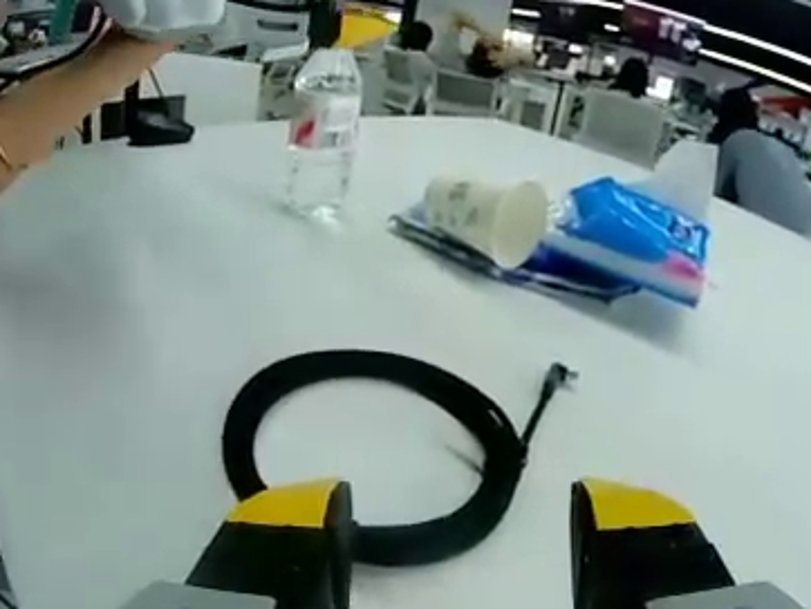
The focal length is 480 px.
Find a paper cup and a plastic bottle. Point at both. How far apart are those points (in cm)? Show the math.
Paper cup: at (493, 220), depth: about 35.3 cm
Plastic bottle: at (330, 86), depth: about 37.4 cm
Difference across the image: about 18.1 cm
Depth difference = 37.4 - 35.3 = 2.1 cm
Total distance = sqrt(difference across the image^2 + depth difference^2) = sqrt(18.1^2 + 2.1^2) = 18.2 cm
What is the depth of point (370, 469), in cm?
19.1
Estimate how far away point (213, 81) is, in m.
1.922
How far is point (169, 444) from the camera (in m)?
0.174
